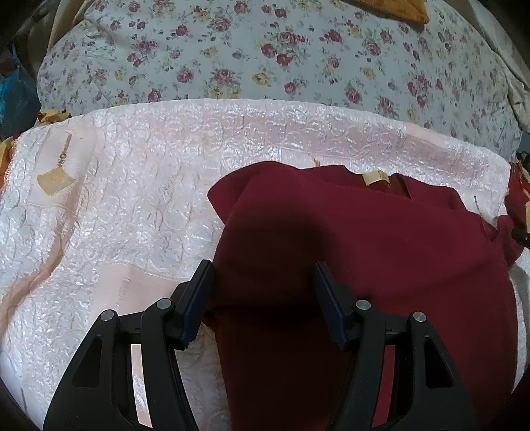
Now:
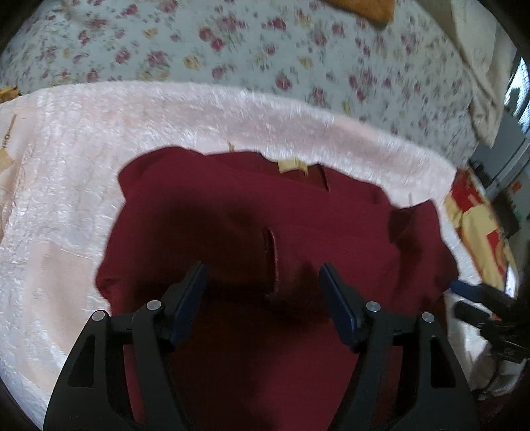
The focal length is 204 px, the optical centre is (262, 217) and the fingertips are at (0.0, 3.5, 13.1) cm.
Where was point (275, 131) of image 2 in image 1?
[356, 144]
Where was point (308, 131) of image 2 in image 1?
[385, 142]
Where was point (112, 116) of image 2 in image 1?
[187, 135]
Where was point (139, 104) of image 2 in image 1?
[216, 122]
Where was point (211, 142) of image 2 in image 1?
[296, 158]
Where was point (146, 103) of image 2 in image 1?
[224, 120]
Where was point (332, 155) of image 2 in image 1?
[407, 165]
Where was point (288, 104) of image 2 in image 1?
[364, 116]
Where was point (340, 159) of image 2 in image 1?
[414, 168]
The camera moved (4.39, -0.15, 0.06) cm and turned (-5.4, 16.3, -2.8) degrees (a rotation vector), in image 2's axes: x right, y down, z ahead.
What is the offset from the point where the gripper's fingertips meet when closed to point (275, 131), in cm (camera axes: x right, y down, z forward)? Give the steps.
Same point in image 1: (356, 144)
Lens distortion: too large to triangulate
Depth by eye ≈ 26.5 cm
Right of the camera ≈ 1.8 cm
Down from the camera ≈ -11.9 cm
From the fingertips = (right, down, depth) - fingertips = (1.8, -11.9, 26.5) - (0.0, 3.5, 13.1) = (1.8, -15.4, 13.4) cm
Between the fingers? no
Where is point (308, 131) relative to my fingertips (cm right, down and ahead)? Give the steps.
Same point in image 1: (385, 142)
Lens distortion: too large to triangulate
Depth by eye ≈ 27.2 cm
Right of the camera ≈ 6.6 cm
Down from the camera ≈ -12.4 cm
From the fingertips = (right, down, depth) - fingertips = (6.6, -12.4, 27.2) - (0.0, 3.5, 13.1) = (6.6, -15.9, 14.1) cm
Between the fingers? no
